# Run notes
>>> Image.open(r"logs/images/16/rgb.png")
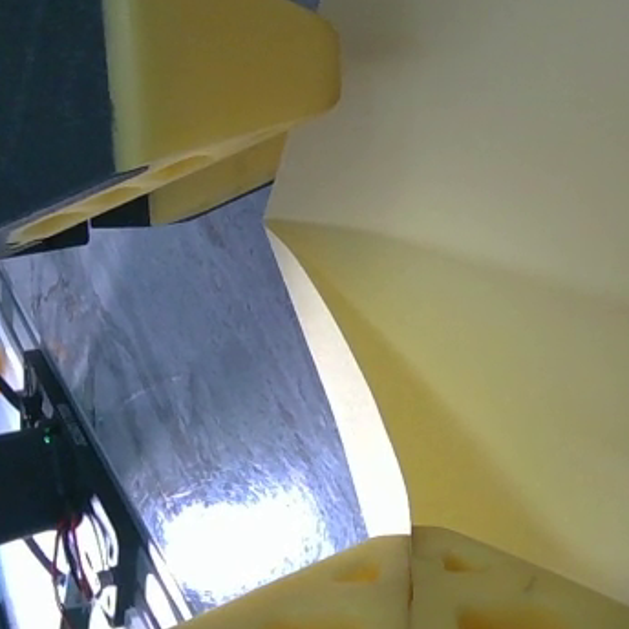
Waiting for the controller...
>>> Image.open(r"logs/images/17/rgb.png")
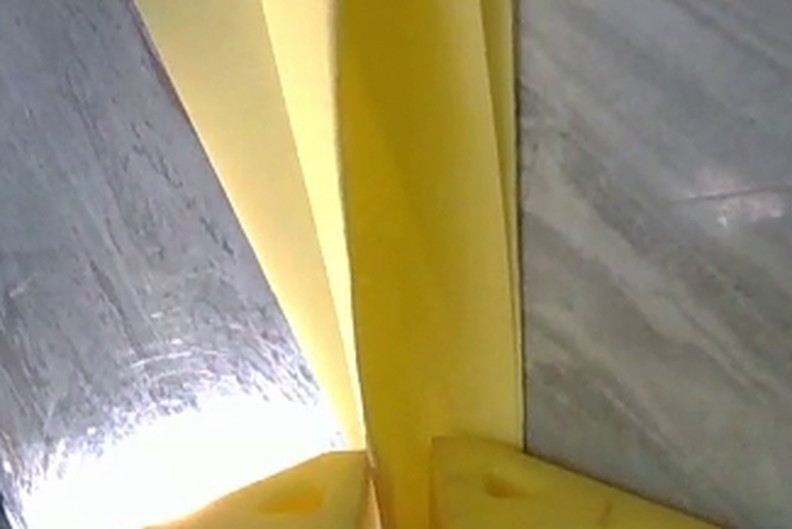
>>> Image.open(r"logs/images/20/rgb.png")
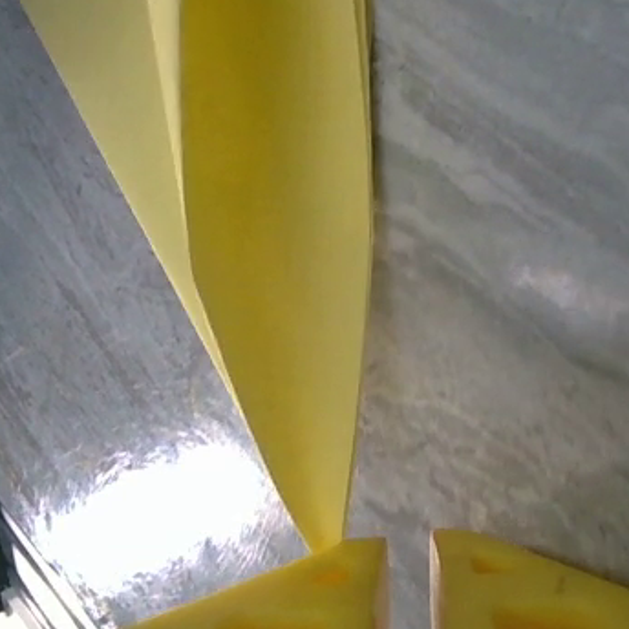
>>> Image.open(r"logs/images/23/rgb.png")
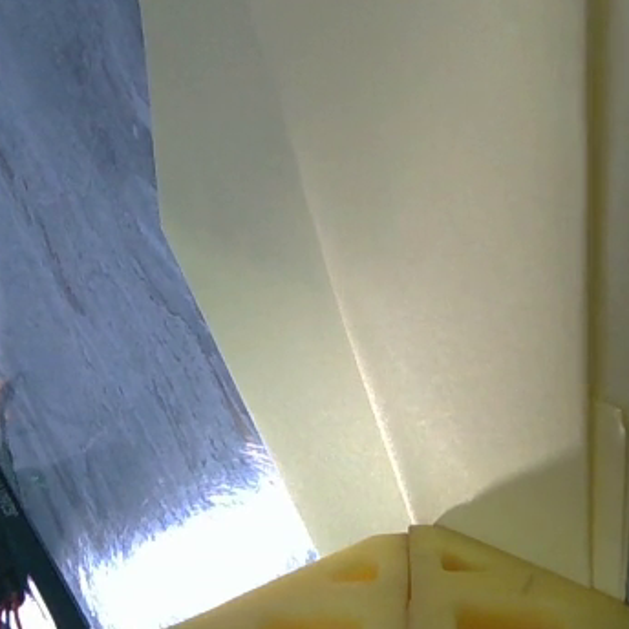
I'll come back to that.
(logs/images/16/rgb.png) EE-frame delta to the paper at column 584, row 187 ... 2.9 cm right, 3.8 cm up, 4.6 cm forward.
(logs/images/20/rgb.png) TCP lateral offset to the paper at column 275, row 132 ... 1.7 cm left.
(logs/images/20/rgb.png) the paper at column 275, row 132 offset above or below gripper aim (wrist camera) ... 5.2 cm up.
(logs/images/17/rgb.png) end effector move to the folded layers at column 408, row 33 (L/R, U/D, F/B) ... 0.0 cm left, 4.3 cm up, 1.3 cm forward.
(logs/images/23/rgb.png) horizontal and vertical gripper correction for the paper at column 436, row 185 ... 0.2 cm right, 5.1 cm up.
